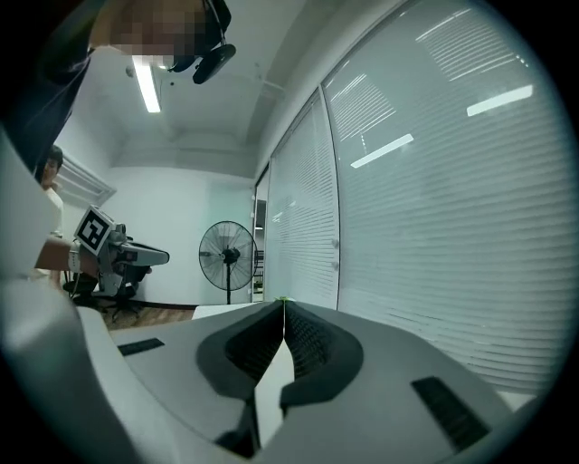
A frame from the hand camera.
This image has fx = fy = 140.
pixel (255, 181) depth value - 2381 mm
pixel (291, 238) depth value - 1017 mm
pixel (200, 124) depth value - 1929 mm
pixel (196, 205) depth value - 2049 mm
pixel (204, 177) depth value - 2135 mm
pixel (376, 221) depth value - 429 mm
